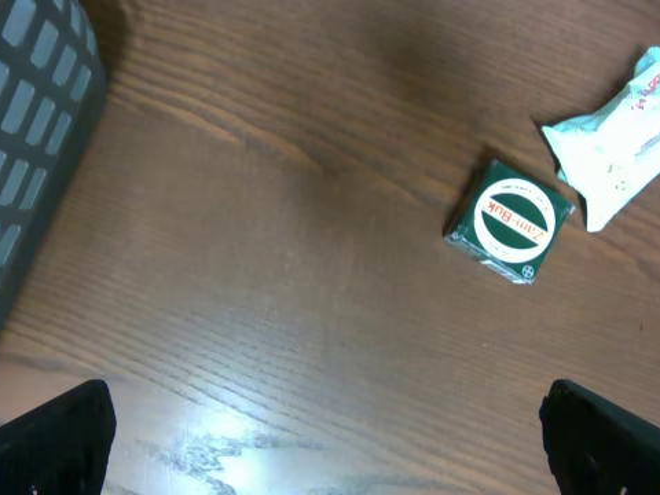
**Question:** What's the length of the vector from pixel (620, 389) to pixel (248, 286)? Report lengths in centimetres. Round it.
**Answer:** 28 centimeters.

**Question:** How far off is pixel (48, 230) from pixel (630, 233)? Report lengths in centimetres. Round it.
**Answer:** 42 centimeters.

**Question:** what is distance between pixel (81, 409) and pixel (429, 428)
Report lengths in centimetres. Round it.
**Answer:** 27 centimeters.

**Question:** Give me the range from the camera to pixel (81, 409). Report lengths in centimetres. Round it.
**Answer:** 8 centimeters.

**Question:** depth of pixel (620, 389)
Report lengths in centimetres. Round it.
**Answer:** 32 centimeters.

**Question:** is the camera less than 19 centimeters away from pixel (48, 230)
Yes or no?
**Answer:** No.

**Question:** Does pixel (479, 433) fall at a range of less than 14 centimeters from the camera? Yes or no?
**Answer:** No.

